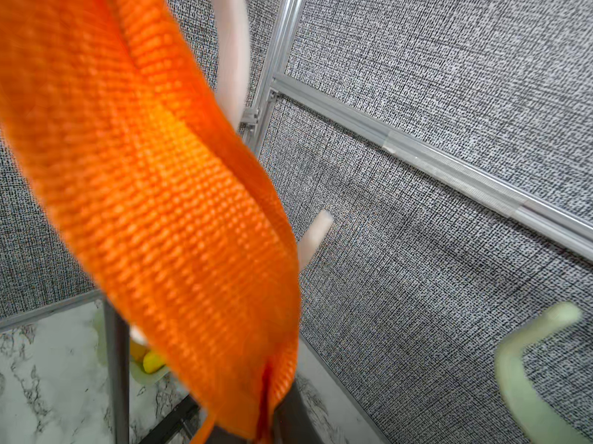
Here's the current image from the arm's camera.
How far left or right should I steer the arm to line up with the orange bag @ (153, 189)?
2 cm to the left
